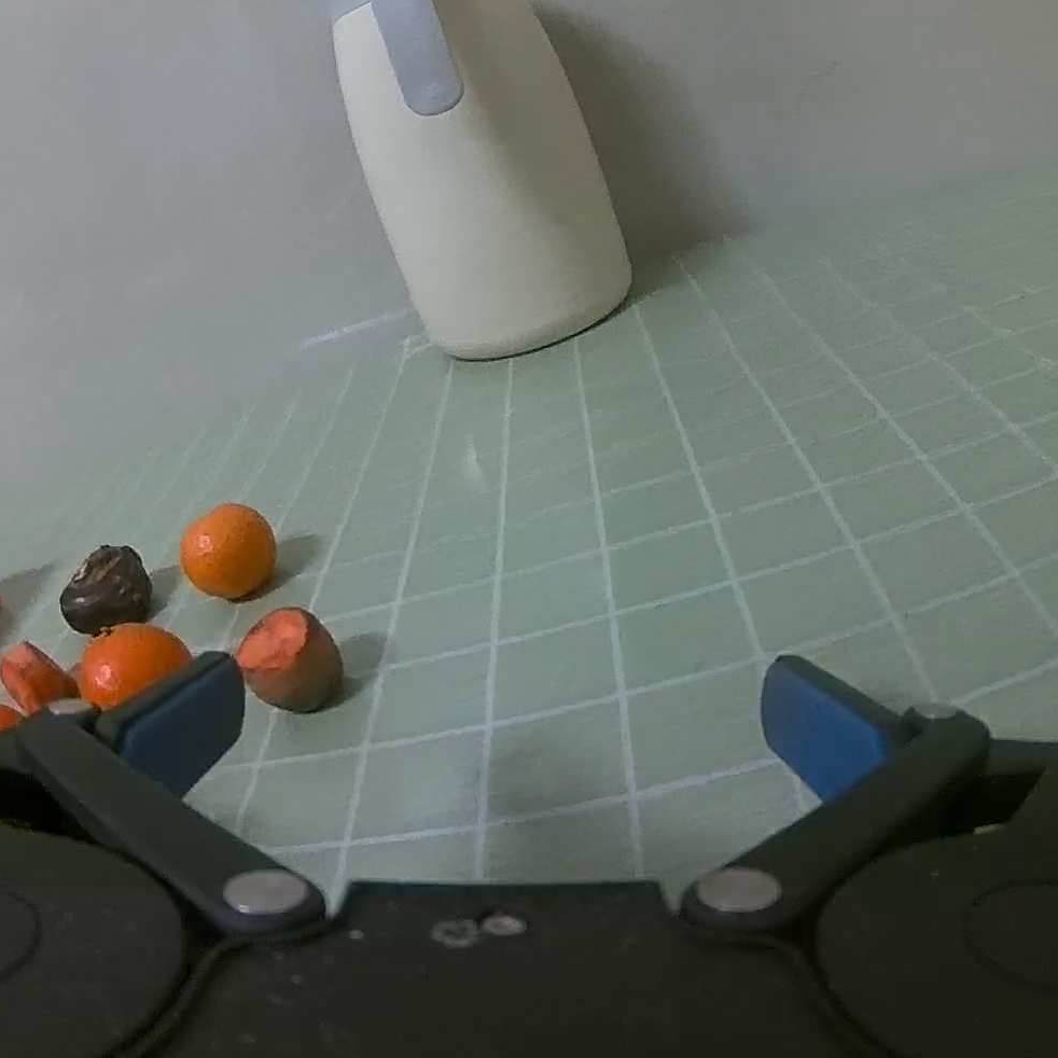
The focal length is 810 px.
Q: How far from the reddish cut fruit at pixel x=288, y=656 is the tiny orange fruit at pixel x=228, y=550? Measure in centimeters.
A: 8.5 cm
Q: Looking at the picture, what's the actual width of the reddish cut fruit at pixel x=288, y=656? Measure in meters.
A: 0.032 m
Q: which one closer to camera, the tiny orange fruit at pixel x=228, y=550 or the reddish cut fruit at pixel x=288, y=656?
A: the reddish cut fruit
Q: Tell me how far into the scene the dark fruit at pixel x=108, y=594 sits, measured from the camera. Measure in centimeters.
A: 30.9 cm
